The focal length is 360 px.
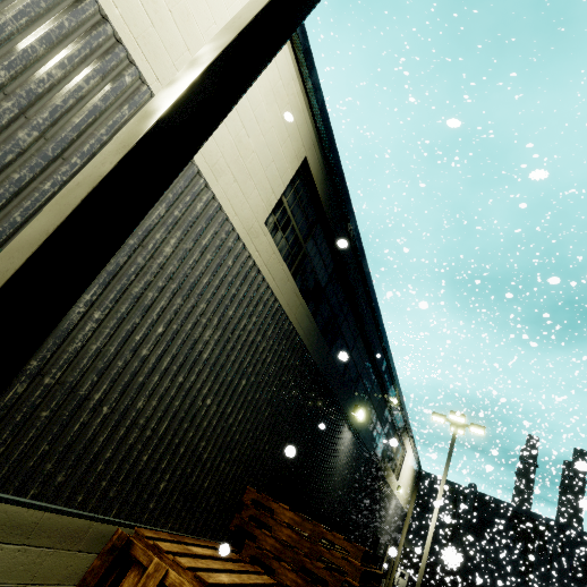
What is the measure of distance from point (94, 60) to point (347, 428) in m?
9.02

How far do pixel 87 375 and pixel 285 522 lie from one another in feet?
12.4

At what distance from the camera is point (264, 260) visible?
5.27m

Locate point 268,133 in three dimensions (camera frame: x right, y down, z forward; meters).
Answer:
(-0.35, -2.11, 4.97)

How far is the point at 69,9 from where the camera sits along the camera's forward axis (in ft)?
8.99

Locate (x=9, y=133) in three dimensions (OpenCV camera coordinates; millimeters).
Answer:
(-1971, -1105, 2479)

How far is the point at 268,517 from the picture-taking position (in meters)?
5.27

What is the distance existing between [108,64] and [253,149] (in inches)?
78.5

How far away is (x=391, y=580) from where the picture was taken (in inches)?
749

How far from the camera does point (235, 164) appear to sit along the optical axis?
4491mm

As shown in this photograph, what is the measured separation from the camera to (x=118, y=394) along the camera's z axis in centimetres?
343

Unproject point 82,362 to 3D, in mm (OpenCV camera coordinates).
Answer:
(-1881, 614, 3081)

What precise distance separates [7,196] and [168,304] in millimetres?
1705

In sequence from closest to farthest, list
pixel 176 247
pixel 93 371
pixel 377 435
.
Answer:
pixel 93 371 → pixel 176 247 → pixel 377 435

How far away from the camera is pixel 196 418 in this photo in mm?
4439

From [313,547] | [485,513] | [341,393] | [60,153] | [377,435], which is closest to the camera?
[60,153]

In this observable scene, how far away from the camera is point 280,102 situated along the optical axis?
202 inches

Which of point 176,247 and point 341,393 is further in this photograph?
point 341,393

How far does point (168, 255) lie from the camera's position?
3.77 meters

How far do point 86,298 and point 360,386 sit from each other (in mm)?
8649

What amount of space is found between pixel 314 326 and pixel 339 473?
4.90 metres

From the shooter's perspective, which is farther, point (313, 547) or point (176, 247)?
point (313, 547)

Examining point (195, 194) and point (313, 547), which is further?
point (313, 547)
